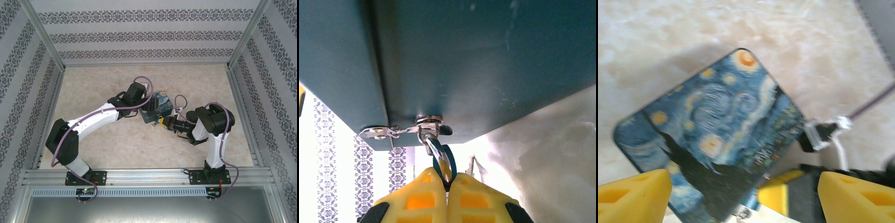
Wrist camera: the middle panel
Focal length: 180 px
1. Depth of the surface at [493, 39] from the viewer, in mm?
37 millimetres.
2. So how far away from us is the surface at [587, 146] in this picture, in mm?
56 millimetres.
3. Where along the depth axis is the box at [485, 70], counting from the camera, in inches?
1.9 inches.
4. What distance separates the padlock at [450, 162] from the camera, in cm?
8.9 centimetres.
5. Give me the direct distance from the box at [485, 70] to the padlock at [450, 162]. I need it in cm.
5.5 centimetres.
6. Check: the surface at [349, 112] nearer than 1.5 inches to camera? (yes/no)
No.
